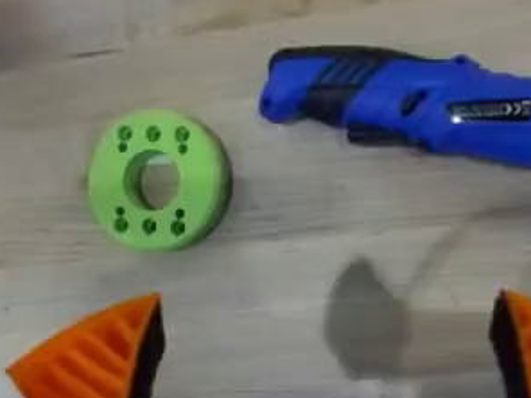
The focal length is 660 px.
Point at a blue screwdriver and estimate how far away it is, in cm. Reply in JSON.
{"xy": [451, 112], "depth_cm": 34.3}
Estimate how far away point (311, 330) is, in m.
0.405
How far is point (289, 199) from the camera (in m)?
0.407
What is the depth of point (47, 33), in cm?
44.1
